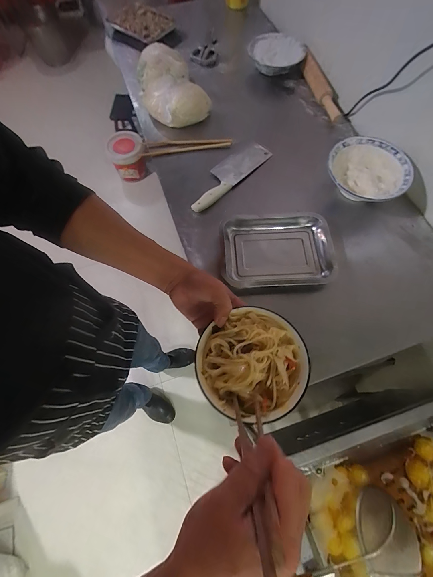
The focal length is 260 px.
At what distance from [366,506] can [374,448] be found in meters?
0.12

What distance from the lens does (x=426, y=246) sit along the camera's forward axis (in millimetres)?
626

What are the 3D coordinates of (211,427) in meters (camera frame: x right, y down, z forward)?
(-0.025, 0.651, 1.223)

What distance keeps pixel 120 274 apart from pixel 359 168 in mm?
1118

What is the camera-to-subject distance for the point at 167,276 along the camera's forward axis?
0.39 meters

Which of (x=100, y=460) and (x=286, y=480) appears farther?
(x=100, y=460)

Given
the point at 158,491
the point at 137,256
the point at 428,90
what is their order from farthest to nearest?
the point at 158,491 → the point at 428,90 → the point at 137,256

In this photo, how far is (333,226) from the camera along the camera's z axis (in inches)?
27.72

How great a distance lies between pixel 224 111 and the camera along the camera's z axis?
0.77 m

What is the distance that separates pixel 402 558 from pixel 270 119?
1.09 m

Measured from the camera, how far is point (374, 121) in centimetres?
77.9

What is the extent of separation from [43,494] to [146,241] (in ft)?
4.41

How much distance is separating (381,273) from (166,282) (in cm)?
58.3

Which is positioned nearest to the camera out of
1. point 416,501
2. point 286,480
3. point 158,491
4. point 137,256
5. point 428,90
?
point 286,480

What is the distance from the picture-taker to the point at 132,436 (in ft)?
3.97

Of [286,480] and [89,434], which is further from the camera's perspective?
[89,434]

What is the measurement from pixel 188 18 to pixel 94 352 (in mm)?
1099

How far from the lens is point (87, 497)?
1.10m

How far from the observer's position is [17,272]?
1.217ft

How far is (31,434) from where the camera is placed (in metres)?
0.37

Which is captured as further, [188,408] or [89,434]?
[188,408]

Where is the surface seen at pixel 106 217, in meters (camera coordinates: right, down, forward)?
(-0.153, -0.098, 0.362)

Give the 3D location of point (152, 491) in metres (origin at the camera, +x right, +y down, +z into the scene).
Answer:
(-0.280, 0.884, 1.136)
